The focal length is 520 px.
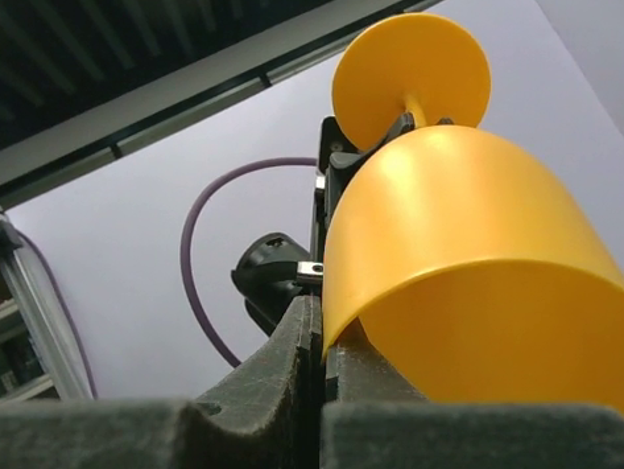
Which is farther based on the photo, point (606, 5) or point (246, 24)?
point (246, 24)

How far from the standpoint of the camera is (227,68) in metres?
3.060

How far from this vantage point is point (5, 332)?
7.837ft

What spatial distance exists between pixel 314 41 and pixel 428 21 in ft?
9.795

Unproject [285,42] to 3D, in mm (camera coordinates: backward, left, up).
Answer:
(-3056, 151, 1119)

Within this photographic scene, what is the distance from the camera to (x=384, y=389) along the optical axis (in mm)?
80

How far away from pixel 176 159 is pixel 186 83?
7.623ft

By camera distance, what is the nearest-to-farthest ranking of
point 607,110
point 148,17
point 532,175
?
point 532,175 → point 607,110 → point 148,17

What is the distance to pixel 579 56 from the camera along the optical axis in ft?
2.982

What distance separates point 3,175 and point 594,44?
309.3cm

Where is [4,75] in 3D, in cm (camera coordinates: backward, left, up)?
(-280.7, 160.2, 82.6)

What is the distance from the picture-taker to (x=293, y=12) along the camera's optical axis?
3.077m

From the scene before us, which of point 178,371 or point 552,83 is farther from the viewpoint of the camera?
point 552,83

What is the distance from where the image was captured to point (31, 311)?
0.832m

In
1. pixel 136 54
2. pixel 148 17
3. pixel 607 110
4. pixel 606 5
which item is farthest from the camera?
pixel 136 54

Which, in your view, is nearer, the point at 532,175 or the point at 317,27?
the point at 532,175

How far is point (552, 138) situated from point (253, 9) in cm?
260.3

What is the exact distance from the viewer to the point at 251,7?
308.7cm

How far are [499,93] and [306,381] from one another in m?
0.944

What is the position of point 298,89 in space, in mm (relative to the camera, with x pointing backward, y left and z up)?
(-934, 23, 259)

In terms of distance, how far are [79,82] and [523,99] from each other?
282.5 cm

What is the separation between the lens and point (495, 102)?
3.006 ft

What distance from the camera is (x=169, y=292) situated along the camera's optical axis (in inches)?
34.32
